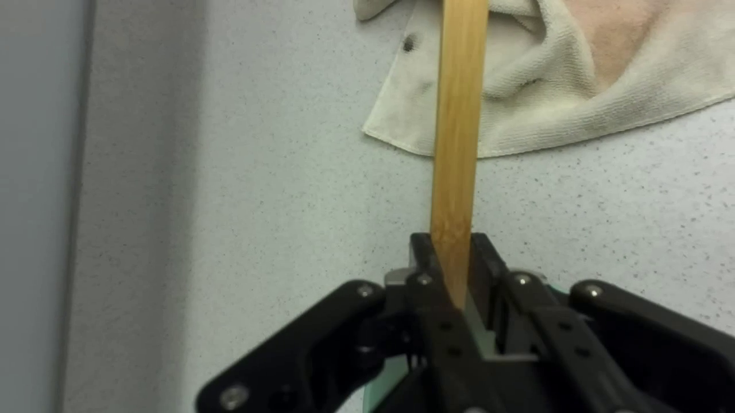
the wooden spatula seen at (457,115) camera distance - 0.154 m
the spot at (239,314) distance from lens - 0.429 m
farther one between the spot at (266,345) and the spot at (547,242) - the spot at (547,242)
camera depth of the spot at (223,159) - 0.455 m
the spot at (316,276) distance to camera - 0.380 m
